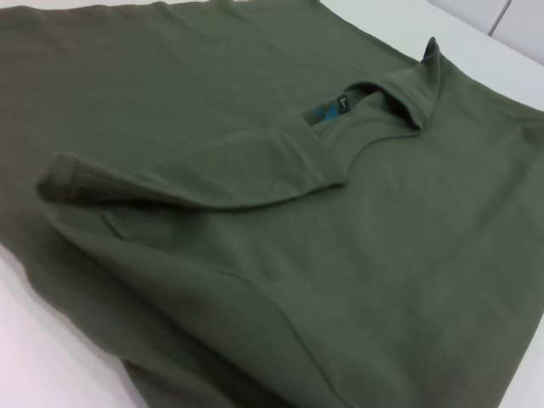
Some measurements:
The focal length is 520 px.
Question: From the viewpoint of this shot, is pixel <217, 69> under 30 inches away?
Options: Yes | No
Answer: Yes

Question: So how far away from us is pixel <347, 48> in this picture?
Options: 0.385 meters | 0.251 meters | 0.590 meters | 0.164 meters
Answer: 0.590 meters

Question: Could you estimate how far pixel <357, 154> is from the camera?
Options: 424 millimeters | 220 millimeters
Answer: 424 millimeters

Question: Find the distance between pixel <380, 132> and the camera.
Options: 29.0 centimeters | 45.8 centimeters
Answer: 45.8 centimeters

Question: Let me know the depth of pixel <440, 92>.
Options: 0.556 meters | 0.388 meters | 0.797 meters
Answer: 0.556 meters

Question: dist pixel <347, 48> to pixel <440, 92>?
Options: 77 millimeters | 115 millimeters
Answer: 115 millimeters

